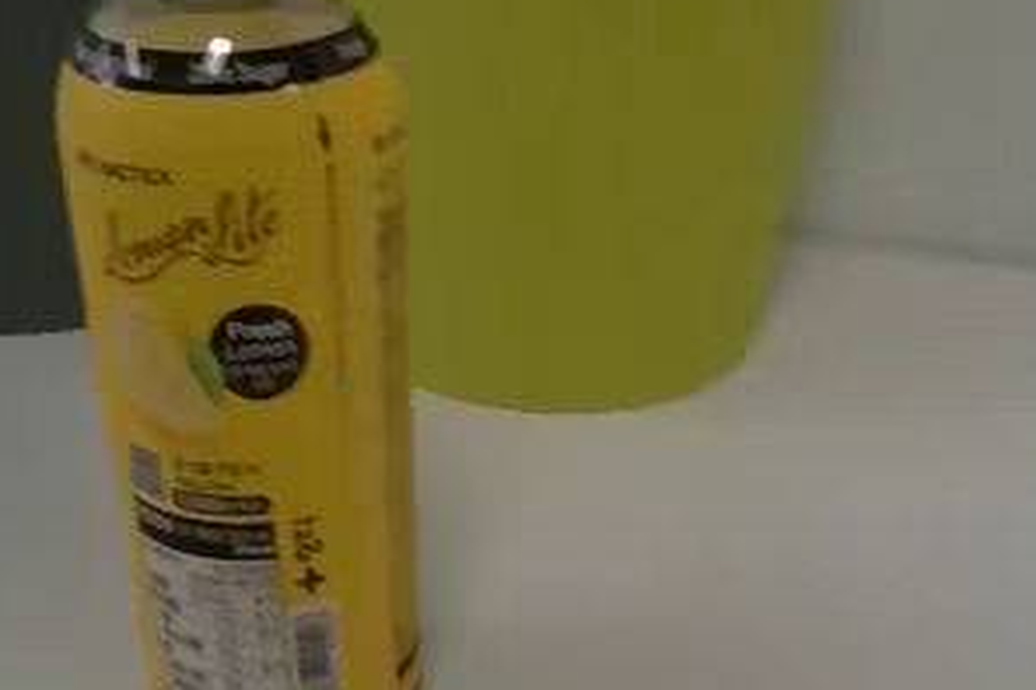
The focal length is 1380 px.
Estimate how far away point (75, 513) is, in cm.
40.5
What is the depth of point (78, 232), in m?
0.25
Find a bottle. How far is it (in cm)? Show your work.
Position in the image: (236, 180)
Edges: (82, 282), (404, 273)
Span in pixels = √((404 − 82)² + (282 − 273)²) = 322 px
Actual span ≈ 5.9 cm
Depth = focal length × actual span / span in pixels = 1380 × 5.9 / 322 = 25.3 cm
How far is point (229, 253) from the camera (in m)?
0.24
